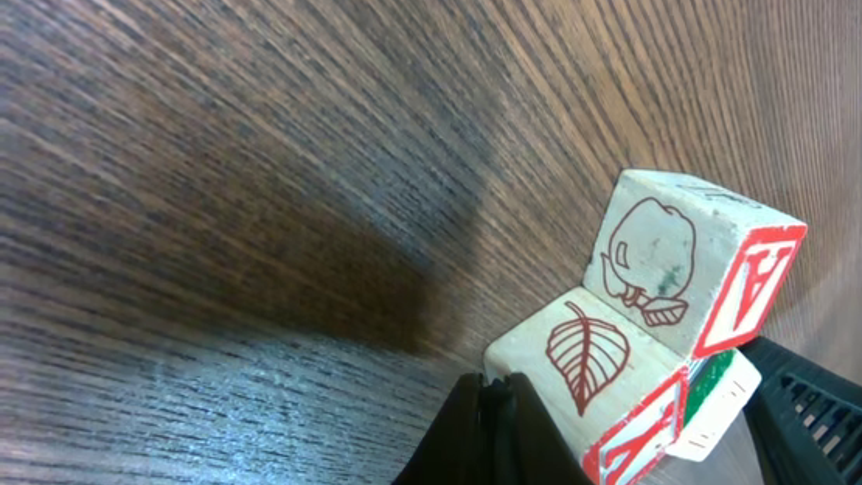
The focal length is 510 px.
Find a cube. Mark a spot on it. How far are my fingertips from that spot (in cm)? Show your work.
Where the fingertips would meet: at (493, 399), depth ≈ 9.5 cm
Cube: at (606, 375), depth ≈ 9.6 cm
Ahead = object depth − fingertip depth = 9.6 − 9.5 = 0.1 cm
Right of the fingertips ≈ 2.2 cm
Down from the fingertips ≈ -0.4 cm
Straight-line distance = √(ahead² + right² + down²) = √(0.1² + 2.2² + (-0.4)²) = 2.2 cm
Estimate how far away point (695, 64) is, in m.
0.11
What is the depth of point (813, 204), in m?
0.19
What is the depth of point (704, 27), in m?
0.10
